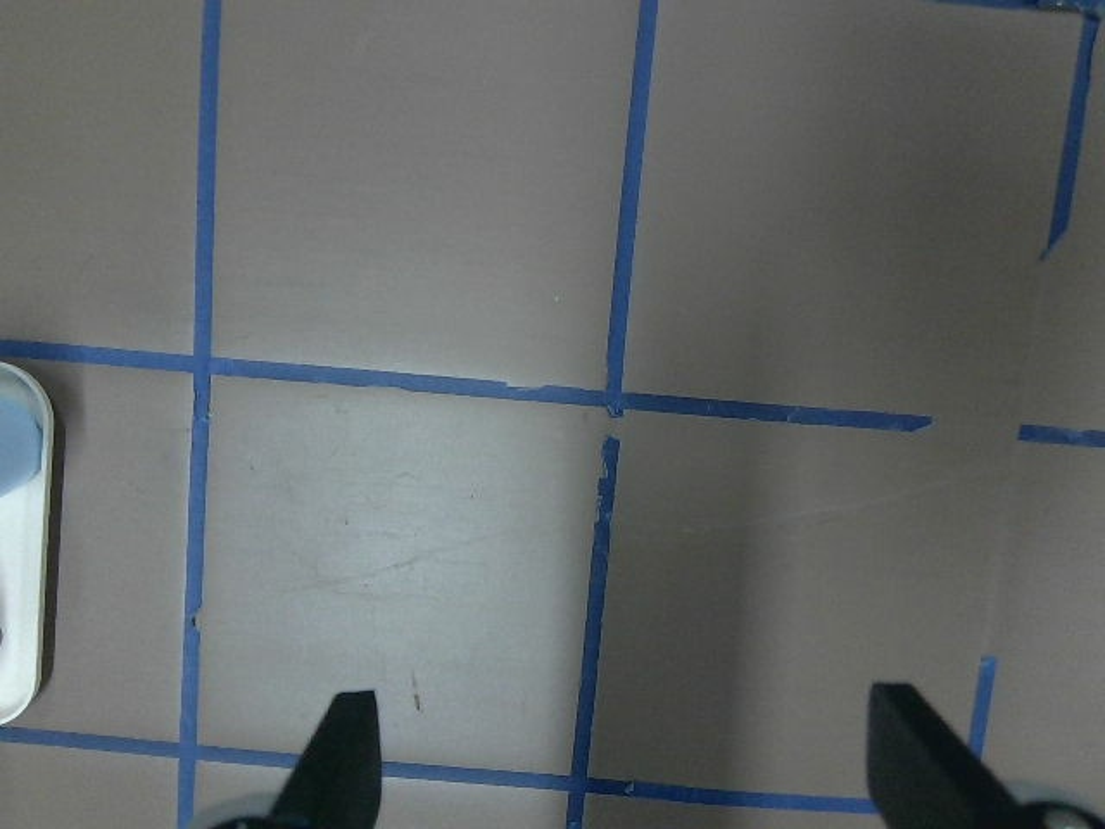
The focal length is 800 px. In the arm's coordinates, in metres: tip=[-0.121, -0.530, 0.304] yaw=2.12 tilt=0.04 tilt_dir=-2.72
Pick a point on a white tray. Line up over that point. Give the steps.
White tray: pixel (25, 508)
Spot straight below the gripper: (580, 476)
Error right in the picture ~ -0.323 m
Error up in the picture ~ -0.009 m
Picture right, in the arm's axes = (cos(yaw), sin(yaw)) = (cos(2.12), sin(2.12)) = (-0.522, 0.853)
Picture up, in the arm's axes = (-sin(yaw), cos(yaw)) = (-0.853, -0.522)
Move = error right * picture right + error up * picture up = -0.323 * (-0.522, 0.853) + (-0.009) * (-0.853, -0.522) = (0.176, -0.271) m
New position = tip + move = (-0.121, -0.530) + (0.176, -0.271) = (0.055, -0.801) m
Distance to move = sqrt(0.176**2 + (-0.271)**2) = 0.323 m
Lined up already (within 0.02 m)? 0.323 >= 0.02, so no
